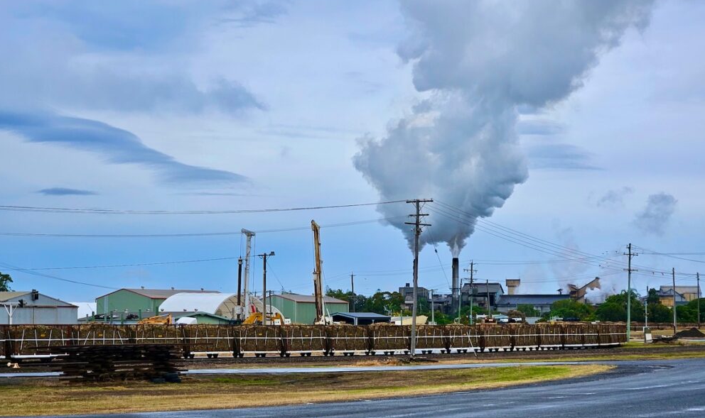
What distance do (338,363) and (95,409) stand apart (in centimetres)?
3499

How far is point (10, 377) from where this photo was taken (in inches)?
1517

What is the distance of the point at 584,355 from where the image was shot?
71.1 m

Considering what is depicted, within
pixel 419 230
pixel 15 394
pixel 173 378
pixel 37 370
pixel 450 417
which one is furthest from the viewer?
pixel 419 230

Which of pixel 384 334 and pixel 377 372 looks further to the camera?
pixel 384 334

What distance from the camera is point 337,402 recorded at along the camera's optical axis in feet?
84.1

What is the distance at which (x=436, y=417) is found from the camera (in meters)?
19.6

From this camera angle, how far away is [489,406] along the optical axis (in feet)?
75.7

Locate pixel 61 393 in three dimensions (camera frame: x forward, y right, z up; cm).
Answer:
(3108, -1036, -658)

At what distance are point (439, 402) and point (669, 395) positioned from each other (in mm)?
7184

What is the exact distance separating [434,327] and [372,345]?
7.31 meters

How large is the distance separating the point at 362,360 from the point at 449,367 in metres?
10.9

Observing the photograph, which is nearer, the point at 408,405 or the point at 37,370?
the point at 408,405

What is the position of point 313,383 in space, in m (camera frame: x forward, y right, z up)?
(38.70, -1.75, -7.74)

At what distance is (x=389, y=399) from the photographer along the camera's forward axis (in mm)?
26904

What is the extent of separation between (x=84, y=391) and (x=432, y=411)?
53.2 ft

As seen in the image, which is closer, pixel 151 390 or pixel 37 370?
pixel 151 390

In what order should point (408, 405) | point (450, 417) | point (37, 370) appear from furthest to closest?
point (37, 370) > point (408, 405) > point (450, 417)

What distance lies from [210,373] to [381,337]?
33408mm

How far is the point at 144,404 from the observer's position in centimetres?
2562

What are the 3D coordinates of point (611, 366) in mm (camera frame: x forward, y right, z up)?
(50468, 14922, -9093)

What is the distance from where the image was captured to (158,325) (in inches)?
2580

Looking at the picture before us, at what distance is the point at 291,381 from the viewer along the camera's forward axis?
131 ft
